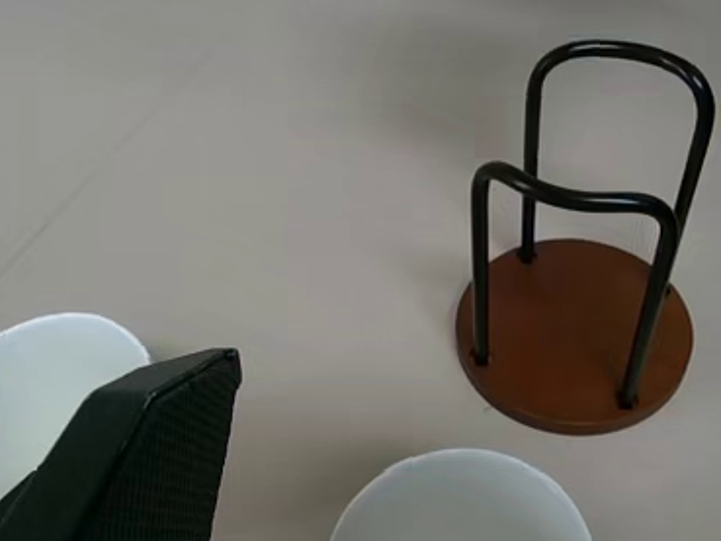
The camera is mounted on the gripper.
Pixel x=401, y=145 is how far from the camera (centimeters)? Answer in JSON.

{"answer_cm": 44.0}

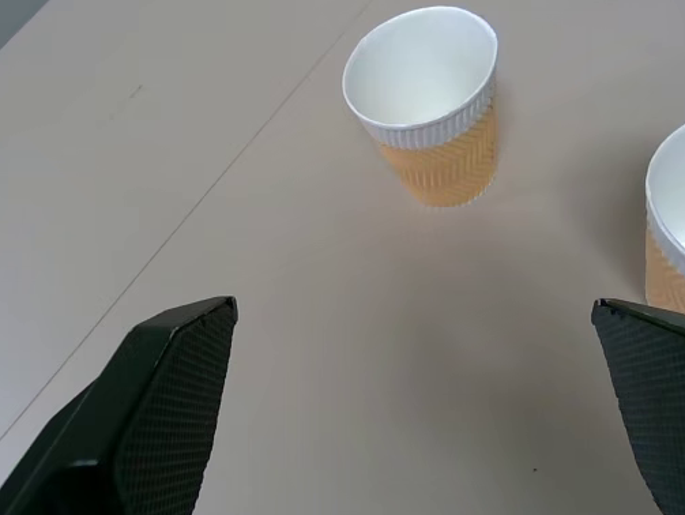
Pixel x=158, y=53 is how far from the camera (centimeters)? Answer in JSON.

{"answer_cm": 49.2}

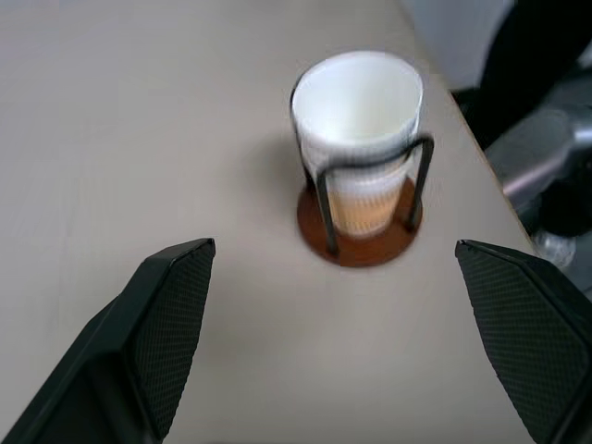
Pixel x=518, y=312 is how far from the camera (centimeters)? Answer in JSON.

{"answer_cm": 7.6}

